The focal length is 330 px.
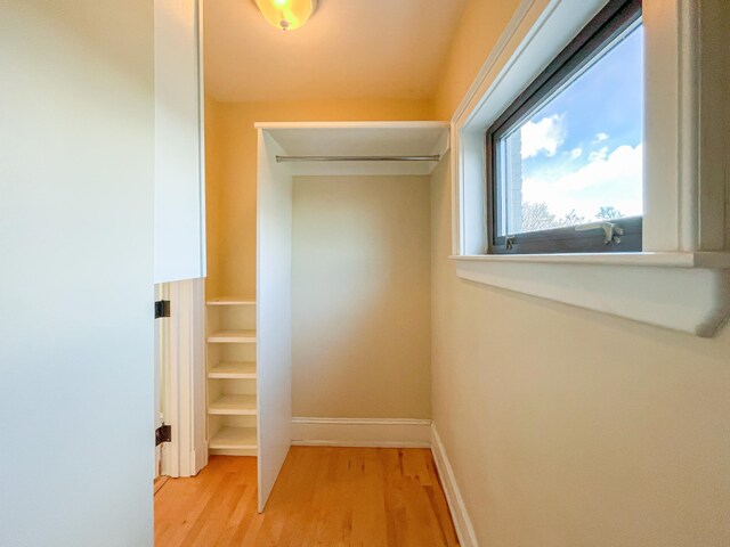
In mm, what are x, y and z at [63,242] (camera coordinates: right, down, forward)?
(-546, -57, 595)

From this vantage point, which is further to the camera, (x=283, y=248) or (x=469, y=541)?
(x=283, y=248)

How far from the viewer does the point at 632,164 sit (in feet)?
2.21

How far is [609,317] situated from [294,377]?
218 cm

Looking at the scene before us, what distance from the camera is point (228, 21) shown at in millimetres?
1626

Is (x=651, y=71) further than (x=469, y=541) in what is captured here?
No

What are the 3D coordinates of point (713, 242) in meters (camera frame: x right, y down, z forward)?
(0.46, -0.04, 0.43)

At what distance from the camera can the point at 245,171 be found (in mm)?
2412

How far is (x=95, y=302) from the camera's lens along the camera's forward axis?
2.20 feet

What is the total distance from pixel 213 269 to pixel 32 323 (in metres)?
1.88

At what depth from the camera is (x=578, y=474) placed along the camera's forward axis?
2.28 feet

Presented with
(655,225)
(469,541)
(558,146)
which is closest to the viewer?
(655,225)

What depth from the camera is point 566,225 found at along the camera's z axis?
3.08 ft

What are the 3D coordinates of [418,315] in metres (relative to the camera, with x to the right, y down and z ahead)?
(0.39, 0.31, 2.41)

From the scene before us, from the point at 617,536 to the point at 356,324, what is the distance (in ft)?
6.27

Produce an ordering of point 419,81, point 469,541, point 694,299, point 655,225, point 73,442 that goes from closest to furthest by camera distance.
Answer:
1. point 694,299
2. point 655,225
3. point 73,442
4. point 469,541
5. point 419,81

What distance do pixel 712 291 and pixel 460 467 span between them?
1515 mm

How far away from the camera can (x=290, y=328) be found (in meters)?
2.38

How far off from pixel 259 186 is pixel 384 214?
3.13ft

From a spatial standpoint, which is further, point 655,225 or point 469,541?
point 469,541

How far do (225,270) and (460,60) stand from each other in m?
1.97

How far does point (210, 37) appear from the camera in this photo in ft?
5.74

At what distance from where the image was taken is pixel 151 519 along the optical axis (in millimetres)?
850
